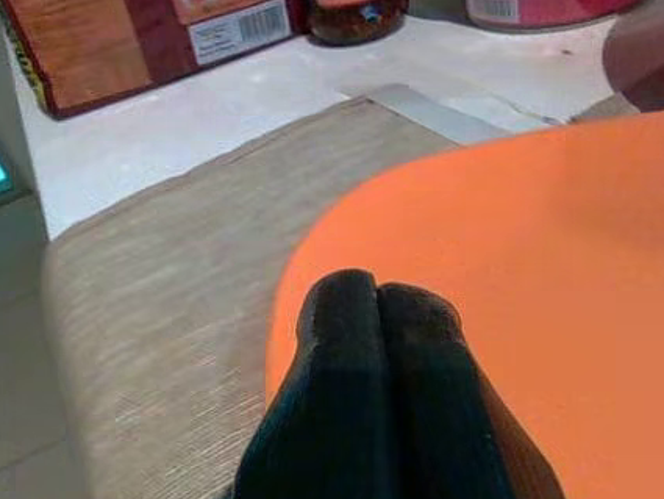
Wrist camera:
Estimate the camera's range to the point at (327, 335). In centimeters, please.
7.9 centimeters

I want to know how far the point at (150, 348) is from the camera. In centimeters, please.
20.4 centimeters

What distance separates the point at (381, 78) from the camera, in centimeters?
33.7 centimeters

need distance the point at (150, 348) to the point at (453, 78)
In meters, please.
0.203 meters

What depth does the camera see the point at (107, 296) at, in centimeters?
23.1 centimeters

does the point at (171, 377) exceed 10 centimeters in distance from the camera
yes

